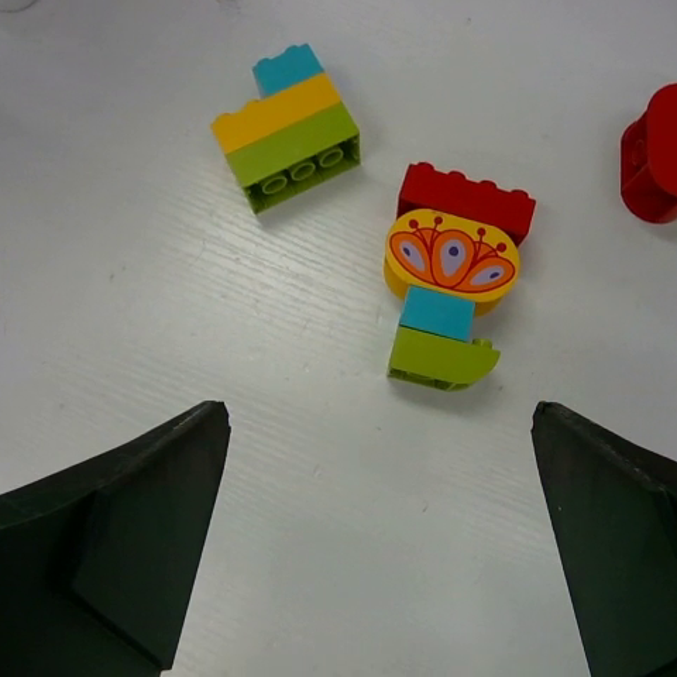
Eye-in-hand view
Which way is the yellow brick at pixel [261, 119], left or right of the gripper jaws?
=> Left
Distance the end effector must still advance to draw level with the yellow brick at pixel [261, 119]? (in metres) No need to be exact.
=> About 0.17 m
